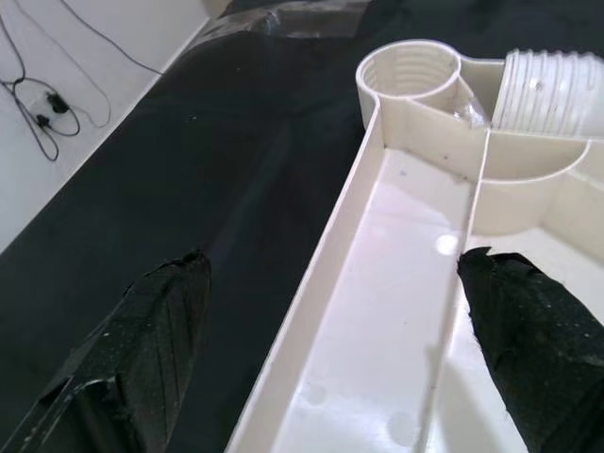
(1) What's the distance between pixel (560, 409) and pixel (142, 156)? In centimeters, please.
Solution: 26.2 cm
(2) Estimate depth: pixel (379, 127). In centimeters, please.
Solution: 21.7 cm
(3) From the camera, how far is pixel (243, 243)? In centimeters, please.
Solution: 19.8 cm
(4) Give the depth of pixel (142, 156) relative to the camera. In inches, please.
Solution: 10.4 in
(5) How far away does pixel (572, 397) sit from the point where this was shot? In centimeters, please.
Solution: 6.2 cm
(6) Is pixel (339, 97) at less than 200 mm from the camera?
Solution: no
